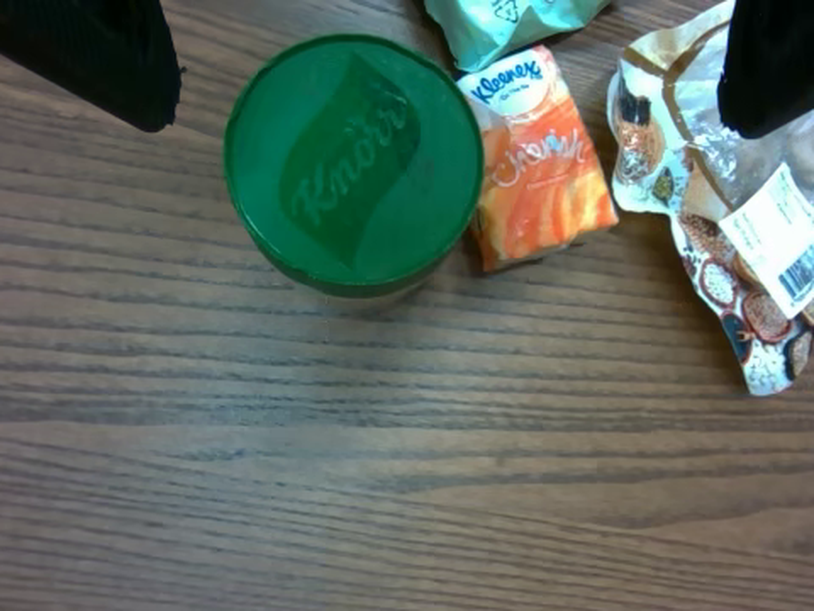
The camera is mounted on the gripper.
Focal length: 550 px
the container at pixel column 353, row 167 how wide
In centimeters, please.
6.4
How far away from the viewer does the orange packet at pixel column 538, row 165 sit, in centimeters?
19.9
